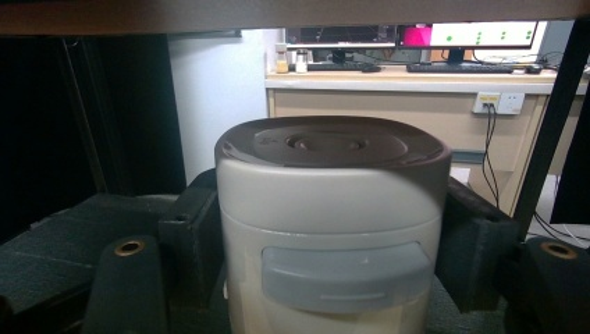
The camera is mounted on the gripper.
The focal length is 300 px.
is there a jar here Yes.
i need the depth for the spot at pixel (x=450, y=117) 1.34 metres or so.
